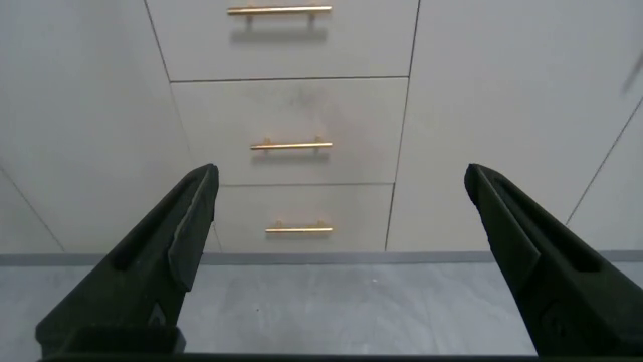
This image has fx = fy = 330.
I'm wondering how far the spot at column 18, row 290 is from the spot at column 392, row 158. I need it in mm. Answer in a sentence. -> My estimate is 1028 mm.
How far from the spot at column 242, row 251 is the spot at column 60, row 65, in mm? Tell me briefly. -> Just about 516 mm.
At what distance from the camera does the spot at column 392, row 158 appear, in mm? Tell me briefly. -> Depth: 623 mm.
How much farther from the viewer is the spot at column 18, row 290 than the spot at column 513, row 330, in mm? Answer in a sentence. -> The gap is 138 mm.
What's the camera's distance to the spot at column 561, row 133, in mm? Answer in a sentence. -> The spot at column 561, row 133 sits about 582 mm away.
Which one's nearer, the spot at column 60, row 65 or the spot at column 242, row 251? Reply in plain English. -> The spot at column 60, row 65, by the look of it.
Depth to the spot at column 397, row 47, please. I need it in mm. Tell me briefly. -> 502 mm from the camera.
Next, the distance between the spot at column 513, row 330 and the spot at column 397, row 47. I need it in mm. Answer in a sentence. -> The distance is about 672 mm.
